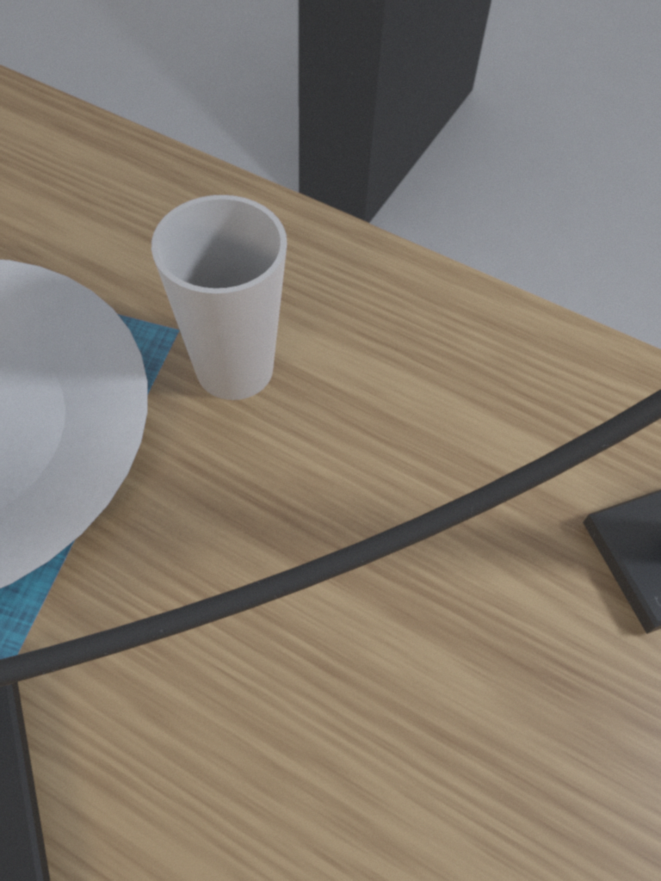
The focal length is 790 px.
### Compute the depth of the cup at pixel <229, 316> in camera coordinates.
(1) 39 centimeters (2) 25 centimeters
(1)

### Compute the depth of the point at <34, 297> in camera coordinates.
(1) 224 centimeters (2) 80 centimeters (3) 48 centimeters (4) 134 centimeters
(3)

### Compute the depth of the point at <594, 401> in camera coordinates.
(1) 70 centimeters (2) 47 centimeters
(2)

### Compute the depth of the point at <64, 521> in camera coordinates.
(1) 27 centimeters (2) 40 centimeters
(2)

